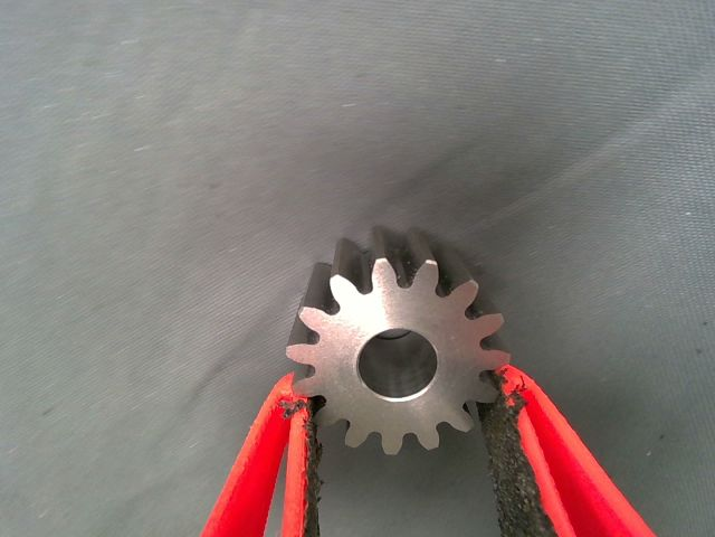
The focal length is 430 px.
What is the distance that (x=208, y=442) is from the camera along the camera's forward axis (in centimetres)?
11.5

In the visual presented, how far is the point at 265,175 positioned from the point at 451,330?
51 millimetres

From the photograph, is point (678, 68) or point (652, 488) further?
point (652, 488)

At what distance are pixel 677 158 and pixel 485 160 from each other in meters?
0.04

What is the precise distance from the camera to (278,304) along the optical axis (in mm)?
103

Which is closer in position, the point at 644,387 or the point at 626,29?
the point at 626,29

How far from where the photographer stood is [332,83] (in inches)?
3.45

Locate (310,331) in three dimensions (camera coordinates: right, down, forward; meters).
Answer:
(-0.010, 0.010, 0.082)

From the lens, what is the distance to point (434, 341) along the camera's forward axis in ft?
0.26

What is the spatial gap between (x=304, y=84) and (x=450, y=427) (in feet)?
0.30

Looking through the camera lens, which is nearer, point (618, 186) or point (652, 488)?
point (618, 186)

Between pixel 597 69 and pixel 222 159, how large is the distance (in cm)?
8.0

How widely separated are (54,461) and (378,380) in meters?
0.10

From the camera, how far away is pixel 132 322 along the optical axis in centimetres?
10.4

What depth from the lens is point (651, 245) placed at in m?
0.10

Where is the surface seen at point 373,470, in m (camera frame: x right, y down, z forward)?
(0.003, 0.054, 0.120)

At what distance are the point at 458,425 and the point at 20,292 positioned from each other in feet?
0.34

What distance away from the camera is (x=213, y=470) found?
118 mm

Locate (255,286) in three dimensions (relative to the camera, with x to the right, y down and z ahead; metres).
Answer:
(-0.025, 0.002, 0.102)

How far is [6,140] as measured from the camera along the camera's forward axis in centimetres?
9.0

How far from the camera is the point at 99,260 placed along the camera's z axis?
0.324ft
